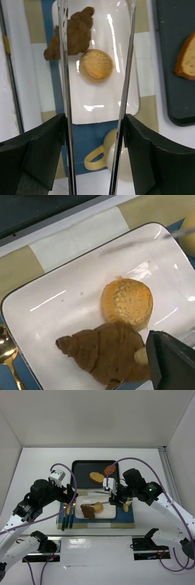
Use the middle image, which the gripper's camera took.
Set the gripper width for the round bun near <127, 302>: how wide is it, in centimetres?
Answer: I'd put it at 6.1 centimetres.
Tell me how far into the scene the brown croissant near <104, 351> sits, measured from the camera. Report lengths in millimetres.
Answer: The depth is 321 millimetres.
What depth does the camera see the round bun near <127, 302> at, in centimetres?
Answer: The depth is 35.7 centimetres.
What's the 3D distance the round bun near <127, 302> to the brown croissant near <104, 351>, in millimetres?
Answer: Approximately 69 millimetres.
